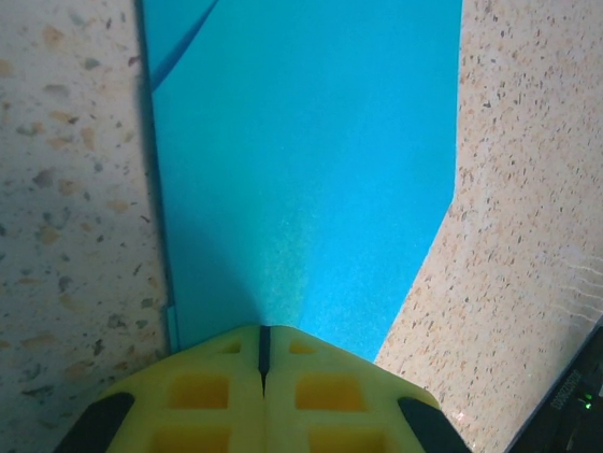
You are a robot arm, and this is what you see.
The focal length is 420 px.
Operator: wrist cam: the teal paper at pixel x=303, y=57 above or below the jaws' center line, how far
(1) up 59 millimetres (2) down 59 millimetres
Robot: 1
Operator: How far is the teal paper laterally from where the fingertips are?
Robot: Right 7 millimetres
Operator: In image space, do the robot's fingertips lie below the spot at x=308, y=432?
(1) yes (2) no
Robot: 2
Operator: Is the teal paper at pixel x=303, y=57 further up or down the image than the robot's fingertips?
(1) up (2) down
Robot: 1
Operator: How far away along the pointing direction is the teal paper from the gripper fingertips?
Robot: 19 millimetres
